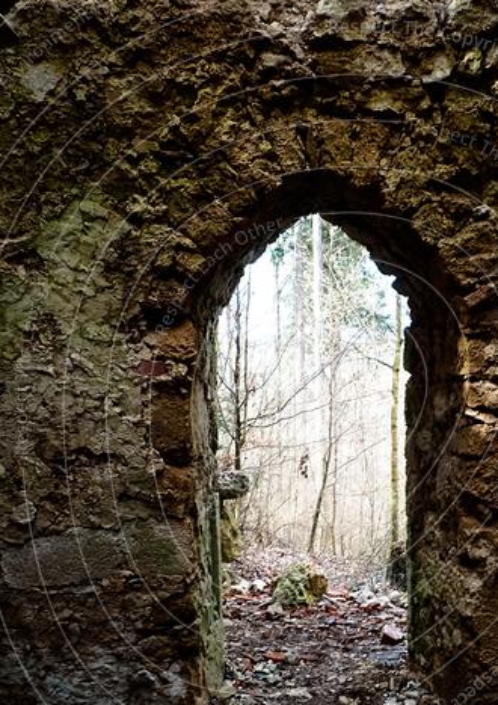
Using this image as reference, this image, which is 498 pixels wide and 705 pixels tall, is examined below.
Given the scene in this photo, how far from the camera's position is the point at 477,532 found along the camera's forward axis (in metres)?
3.66

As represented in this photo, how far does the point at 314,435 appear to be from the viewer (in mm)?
12100

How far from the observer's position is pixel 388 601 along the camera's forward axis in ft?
22.0

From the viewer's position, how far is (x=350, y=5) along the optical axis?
3.80m

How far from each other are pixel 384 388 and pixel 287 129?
1030 cm

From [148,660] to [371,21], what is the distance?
3.48 metres

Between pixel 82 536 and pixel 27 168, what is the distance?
6.07 feet

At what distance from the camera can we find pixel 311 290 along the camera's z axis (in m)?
14.4

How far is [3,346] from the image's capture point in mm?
3726

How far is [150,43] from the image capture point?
3.79m

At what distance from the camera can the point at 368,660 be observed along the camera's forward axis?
484cm

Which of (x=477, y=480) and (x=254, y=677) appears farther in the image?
(x=254, y=677)

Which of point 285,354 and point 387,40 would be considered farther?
point 285,354

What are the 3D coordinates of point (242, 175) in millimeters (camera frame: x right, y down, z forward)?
(-22, -881, 3768)

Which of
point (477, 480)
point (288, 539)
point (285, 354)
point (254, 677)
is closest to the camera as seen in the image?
point (477, 480)

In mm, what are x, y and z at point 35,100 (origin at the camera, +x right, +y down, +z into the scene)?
(-1021, -1204, 3783)

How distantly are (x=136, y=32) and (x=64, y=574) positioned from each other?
2.73 m

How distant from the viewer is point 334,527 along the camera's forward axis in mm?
10857

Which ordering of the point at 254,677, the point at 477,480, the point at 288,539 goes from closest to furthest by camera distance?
the point at 477,480 → the point at 254,677 → the point at 288,539

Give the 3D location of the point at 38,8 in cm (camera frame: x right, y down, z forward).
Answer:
(-99, -164, 381)

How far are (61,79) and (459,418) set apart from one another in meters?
2.67

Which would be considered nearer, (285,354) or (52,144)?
(52,144)

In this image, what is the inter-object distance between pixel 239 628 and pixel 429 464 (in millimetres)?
2535
